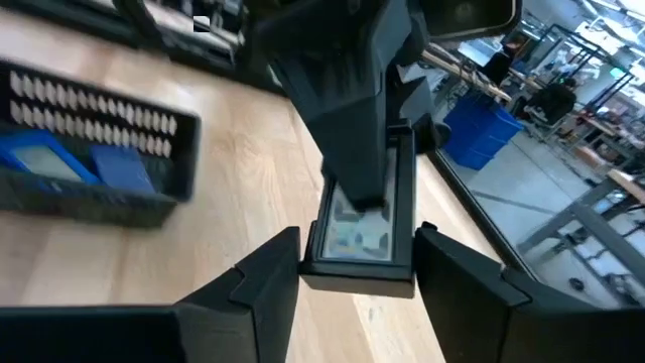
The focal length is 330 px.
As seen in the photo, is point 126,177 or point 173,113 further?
point 173,113

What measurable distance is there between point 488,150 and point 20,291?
3.472 meters

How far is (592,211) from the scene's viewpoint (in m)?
2.244

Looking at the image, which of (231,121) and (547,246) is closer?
(231,121)

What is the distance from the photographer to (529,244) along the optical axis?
235.7 cm

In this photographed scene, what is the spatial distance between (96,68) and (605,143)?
13.790ft

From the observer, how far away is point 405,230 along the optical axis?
9.5 centimetres

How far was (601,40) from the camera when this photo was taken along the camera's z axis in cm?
339.1

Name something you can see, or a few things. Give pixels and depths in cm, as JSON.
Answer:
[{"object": "dark flat card", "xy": [360, 234], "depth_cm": 9.6}]

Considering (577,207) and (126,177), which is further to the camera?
(577,207)

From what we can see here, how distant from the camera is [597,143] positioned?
3.295 meters

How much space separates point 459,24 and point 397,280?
134 millimetres

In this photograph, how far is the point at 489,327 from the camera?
0.063 m

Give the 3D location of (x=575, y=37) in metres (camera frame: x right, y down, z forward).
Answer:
(2.728, -1.584, 3.494)

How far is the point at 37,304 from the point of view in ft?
0.570

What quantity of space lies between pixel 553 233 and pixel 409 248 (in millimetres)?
2962

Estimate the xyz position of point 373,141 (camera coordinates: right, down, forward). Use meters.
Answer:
(0.015, -0.013, 0.102)

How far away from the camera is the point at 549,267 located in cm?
222.9
